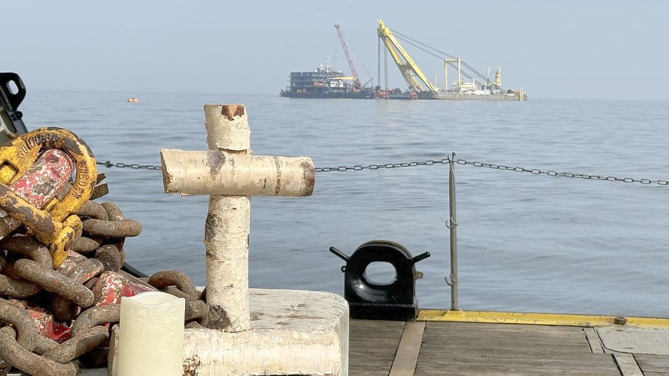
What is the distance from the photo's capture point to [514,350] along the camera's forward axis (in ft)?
14.0

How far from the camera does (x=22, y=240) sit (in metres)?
2.68

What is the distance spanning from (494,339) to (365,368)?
78 cm

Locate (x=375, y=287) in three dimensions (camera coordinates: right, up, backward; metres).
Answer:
(0.23, -0.56, -4.95)

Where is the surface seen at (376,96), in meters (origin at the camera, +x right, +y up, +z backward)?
(3.77, 8.35, -79.88)

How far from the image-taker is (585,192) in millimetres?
23891

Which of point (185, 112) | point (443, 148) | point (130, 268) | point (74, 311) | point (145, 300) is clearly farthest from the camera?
point (185, 112)

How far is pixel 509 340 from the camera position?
4445mm

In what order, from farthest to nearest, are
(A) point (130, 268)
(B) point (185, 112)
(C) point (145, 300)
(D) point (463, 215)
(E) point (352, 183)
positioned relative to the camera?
1. (B) point (185, 112)
2. (E) point (352, 183)
3. (D) point (463, 215)
4. (A) point (130, 268)
5. (C) point (145, 300)

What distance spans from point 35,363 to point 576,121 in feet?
180

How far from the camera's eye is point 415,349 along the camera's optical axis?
4.31 meters

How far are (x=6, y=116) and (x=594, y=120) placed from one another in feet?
174

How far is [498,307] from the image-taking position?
12.0 m

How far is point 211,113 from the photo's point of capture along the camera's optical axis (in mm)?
2533

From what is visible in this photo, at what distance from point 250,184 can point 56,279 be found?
0.66 meters

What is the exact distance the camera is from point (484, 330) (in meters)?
4.63

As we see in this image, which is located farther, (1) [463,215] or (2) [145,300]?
(1) [463,215]

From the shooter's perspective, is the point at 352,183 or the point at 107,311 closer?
the point at 107,311

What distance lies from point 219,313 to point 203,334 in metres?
0.08

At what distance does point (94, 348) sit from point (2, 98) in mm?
3826

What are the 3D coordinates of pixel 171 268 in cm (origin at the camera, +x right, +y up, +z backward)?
(-263, -131, -1416)

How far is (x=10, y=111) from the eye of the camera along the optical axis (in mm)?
6047

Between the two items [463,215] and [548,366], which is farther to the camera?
[463,215]
